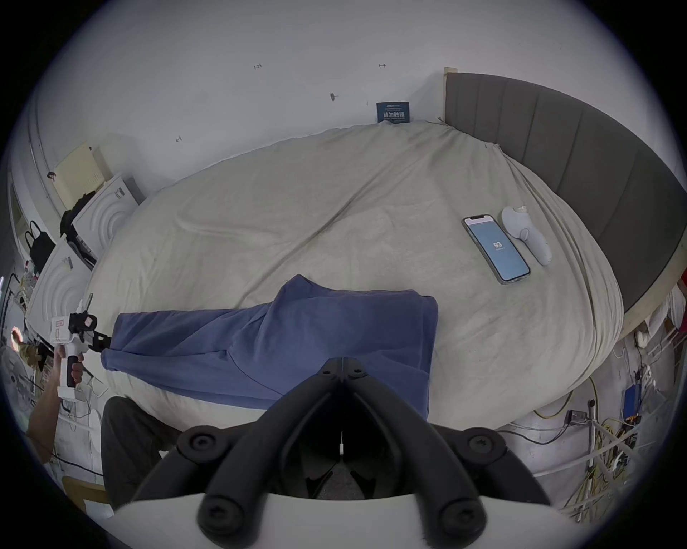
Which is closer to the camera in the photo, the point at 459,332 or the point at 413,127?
the point at 459,332

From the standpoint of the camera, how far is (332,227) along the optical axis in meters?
0.35

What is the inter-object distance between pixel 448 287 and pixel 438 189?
0.772ft

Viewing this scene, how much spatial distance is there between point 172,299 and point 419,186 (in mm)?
565

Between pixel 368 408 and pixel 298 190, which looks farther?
pixel 298 190

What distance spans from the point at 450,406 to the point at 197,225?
2.064 ft

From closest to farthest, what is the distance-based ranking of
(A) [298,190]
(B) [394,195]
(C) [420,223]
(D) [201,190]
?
1. (C) [420,223]
2. (B) [394,195]
3. (A) [298,190]
4. (D) [201,190]

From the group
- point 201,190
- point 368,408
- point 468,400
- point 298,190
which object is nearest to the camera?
point 368,408

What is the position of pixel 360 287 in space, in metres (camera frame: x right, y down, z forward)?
(0.023, 0.017, 0.278)

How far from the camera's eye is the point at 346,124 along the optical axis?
83.0 centimetres

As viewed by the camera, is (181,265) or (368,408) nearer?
(368,408)

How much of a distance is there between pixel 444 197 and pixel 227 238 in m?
0.45

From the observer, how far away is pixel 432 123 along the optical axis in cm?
57.7

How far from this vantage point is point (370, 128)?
2.136ft

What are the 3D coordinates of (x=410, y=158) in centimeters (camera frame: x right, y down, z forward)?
(17.7, -30.8, 46.3)

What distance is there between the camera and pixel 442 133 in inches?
20.18

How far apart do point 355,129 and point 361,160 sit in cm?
31.5

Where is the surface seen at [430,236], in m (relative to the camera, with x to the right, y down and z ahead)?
(0.144, -0.064, 0.312)

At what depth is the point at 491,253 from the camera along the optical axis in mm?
265

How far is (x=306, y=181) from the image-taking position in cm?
45.9

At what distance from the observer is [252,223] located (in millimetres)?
394

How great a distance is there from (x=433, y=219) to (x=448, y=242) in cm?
5.7

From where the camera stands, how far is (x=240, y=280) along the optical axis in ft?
1.03
